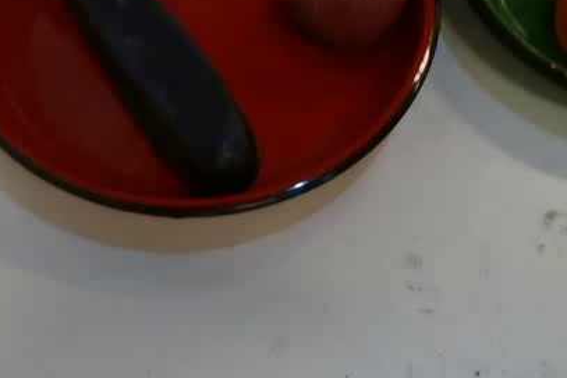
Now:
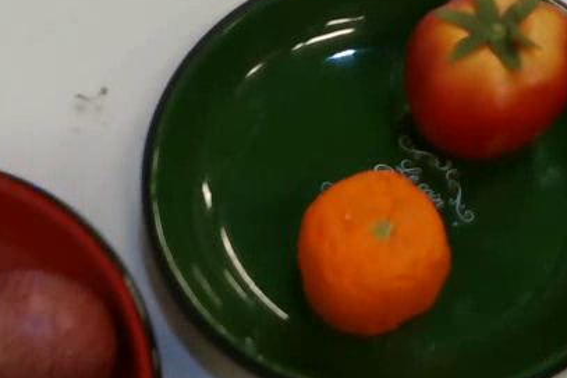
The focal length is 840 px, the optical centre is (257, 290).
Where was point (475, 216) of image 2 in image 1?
out of view
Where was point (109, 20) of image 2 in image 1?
out of view
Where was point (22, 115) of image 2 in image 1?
out of view
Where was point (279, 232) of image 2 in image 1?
out of view
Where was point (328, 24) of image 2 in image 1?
out of view
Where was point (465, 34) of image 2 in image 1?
out of view
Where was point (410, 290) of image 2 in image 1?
out of view
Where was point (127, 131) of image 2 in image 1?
out of view
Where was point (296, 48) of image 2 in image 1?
out of view
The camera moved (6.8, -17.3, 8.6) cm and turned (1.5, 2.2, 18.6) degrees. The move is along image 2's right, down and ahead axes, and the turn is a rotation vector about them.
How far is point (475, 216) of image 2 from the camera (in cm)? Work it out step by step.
Same point in image 1: out of view, so can't triangulate
Depth ≈ 39.0 cm
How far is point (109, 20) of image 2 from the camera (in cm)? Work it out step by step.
Same point in image 1: out of view, so can't triangulate
Depth ≈ 45.1 cm
